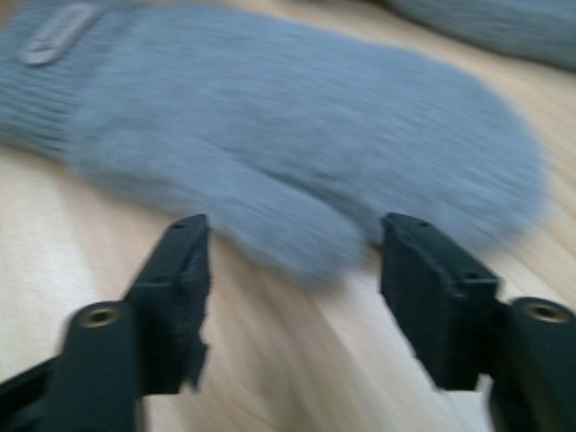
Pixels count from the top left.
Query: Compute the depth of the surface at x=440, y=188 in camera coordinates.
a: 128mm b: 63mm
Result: a
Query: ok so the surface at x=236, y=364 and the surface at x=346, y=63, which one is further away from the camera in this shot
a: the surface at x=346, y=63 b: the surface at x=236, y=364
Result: a
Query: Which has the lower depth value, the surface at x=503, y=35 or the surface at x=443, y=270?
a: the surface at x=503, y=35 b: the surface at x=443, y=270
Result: b
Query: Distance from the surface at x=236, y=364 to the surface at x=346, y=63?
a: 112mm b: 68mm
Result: a
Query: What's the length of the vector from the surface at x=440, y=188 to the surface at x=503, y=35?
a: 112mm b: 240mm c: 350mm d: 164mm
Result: a
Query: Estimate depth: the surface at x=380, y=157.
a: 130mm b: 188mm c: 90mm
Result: a
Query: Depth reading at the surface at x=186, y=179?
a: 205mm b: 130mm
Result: b
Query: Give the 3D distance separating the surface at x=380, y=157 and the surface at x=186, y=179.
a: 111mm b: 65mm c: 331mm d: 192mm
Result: b
